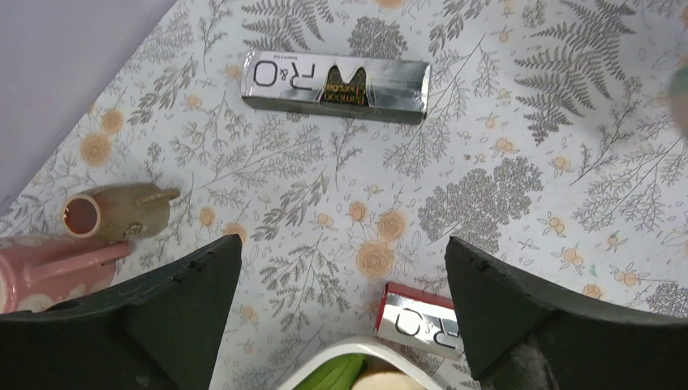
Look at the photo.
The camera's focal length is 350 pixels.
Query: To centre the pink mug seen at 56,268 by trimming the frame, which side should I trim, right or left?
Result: right
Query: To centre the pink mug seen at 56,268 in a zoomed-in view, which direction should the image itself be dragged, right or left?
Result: right
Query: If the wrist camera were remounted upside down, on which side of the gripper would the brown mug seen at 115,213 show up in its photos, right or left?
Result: right
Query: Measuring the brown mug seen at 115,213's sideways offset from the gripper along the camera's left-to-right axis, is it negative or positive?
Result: negative
